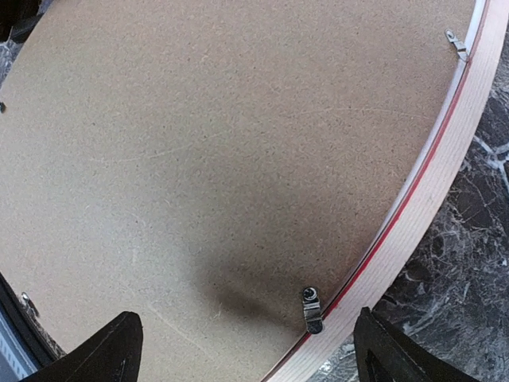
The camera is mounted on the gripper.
### How much lateral travel brings the tool tip in line with the small metal clip at x=312, y=306?
Roughly 3.0 cm to the right for the small metal clip at x=312, y=306.

### How far ahead along the tool axis is the brown backing board at x=207, y=158 from the TCP?
The brown backing board at x=207, y=158 is 6.7 cm ahead.

### Give the lateral move that would center the gripper on the brown backing board at x=207, y=158.
Approximately 2.0 cm to the left.

### What vertical correction in the tool frame aligns the tool tip with the brown backing board at x=207, y=158?
A correction of 4.4 cm up.

### What's the forward offset of the small metal clip at x=312, y=306 from the fingertips along the tool axis?
Roughly 2.3 cm ahead of the tips.

